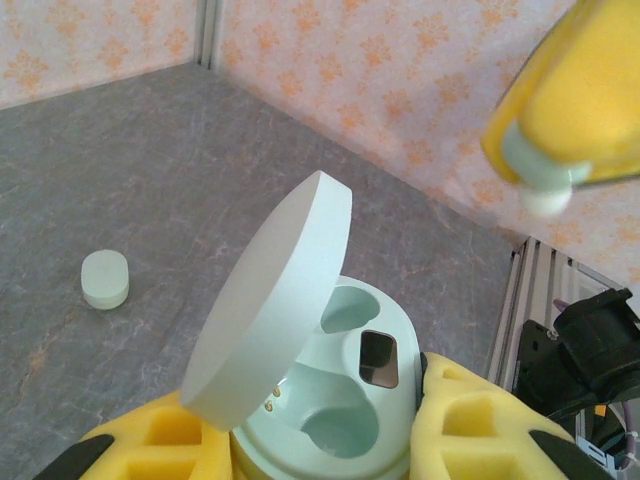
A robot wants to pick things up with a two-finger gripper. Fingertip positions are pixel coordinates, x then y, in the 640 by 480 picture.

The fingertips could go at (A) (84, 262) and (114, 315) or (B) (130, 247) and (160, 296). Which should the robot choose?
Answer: A

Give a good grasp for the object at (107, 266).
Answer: [[71, 288], [140, 281]]

